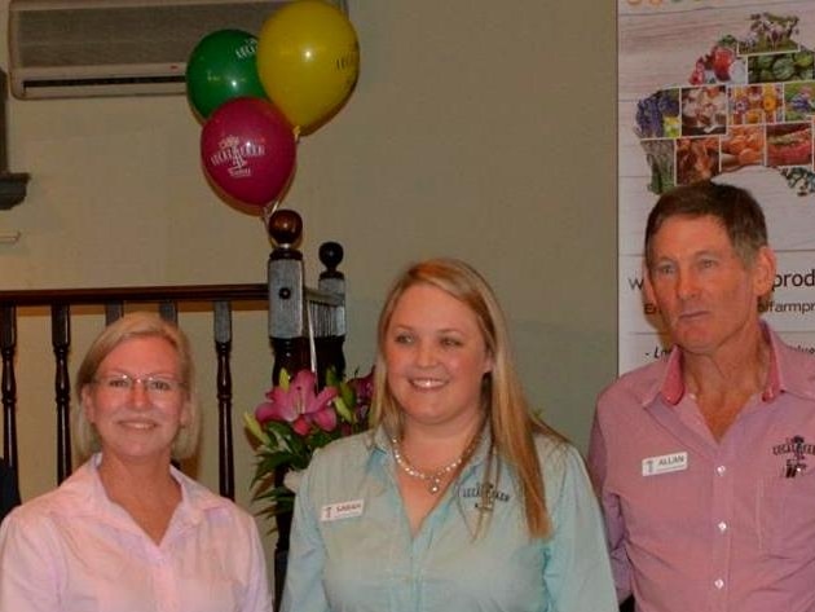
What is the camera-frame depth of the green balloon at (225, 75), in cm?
452.0
